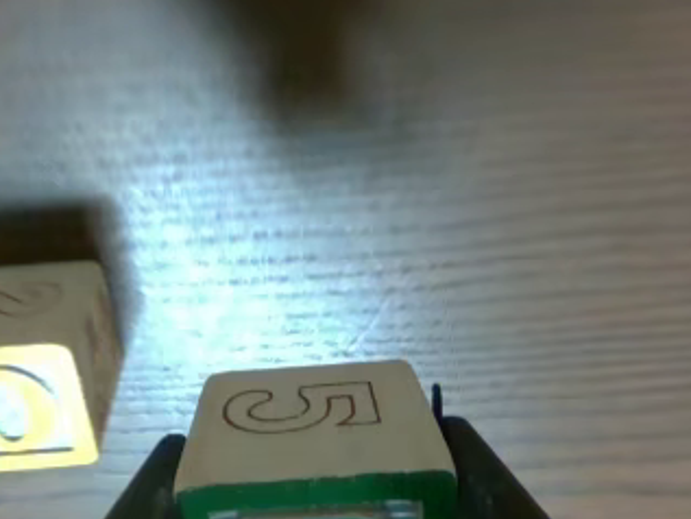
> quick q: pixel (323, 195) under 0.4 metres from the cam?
yep
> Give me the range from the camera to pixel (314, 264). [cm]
16
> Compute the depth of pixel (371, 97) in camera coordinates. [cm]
14
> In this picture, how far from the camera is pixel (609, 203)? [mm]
159
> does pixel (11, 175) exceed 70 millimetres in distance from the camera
yep
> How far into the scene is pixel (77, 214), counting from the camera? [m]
0.15
